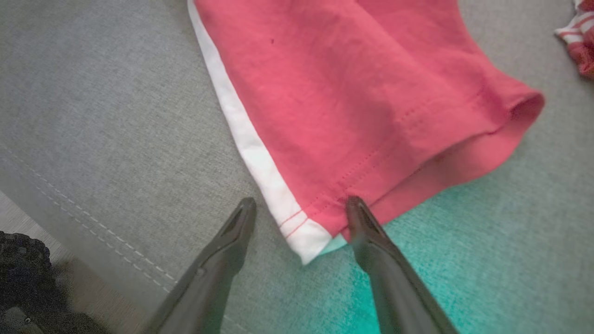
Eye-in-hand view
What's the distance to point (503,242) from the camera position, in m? 0.099
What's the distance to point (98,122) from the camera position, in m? 0.119
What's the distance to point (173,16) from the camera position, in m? 0.141
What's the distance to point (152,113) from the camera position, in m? 0.121
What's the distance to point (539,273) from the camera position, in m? 0.093
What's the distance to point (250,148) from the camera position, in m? 0.114
